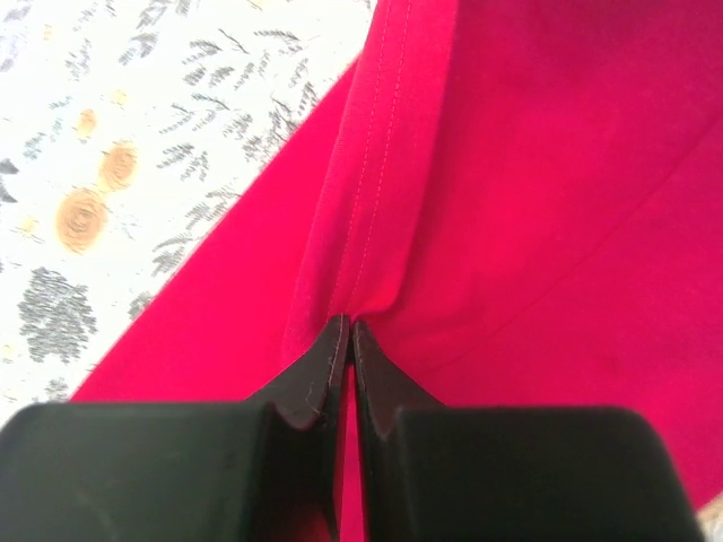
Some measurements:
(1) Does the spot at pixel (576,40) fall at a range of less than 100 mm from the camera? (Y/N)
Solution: N
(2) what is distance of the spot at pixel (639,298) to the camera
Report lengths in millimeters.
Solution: 156 mm
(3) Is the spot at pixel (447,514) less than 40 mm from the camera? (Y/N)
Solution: Y
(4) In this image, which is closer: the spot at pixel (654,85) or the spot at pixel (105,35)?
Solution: The spot at pixel (654,85)
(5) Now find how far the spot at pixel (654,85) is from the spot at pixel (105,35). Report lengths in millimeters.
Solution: 284 mm
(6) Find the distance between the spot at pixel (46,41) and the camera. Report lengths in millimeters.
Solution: 274 mm
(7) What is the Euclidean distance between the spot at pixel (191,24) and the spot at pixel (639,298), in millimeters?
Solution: 255 mm
